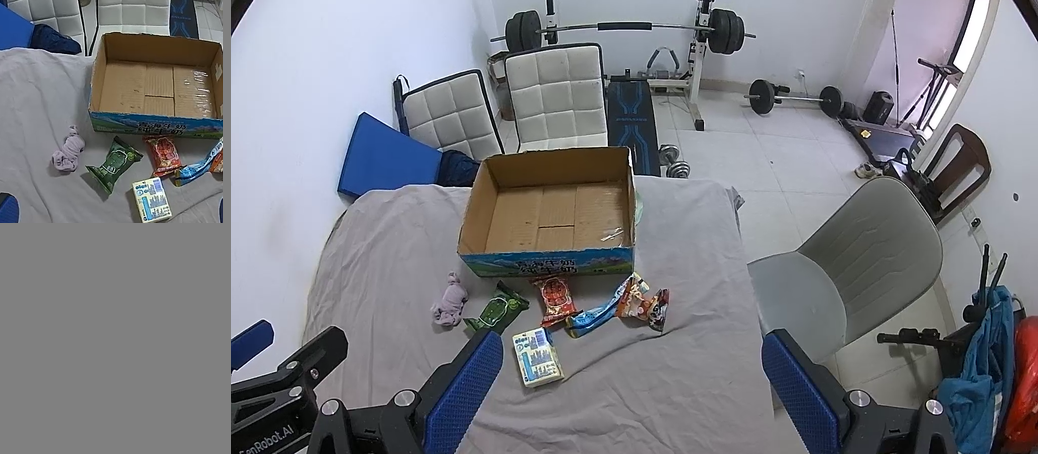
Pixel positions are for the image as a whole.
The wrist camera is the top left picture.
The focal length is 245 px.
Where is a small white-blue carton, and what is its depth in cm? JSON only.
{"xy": [152, 200], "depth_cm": 49.0}
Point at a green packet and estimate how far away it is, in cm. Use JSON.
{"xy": [113, 165], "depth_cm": 53.9}
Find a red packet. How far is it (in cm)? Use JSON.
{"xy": [163, 155], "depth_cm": 56.1}
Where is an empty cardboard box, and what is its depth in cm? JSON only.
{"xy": [159, 87], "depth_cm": 67.9}
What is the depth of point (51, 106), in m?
0.66
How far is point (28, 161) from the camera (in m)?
0.58
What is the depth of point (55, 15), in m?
1.16
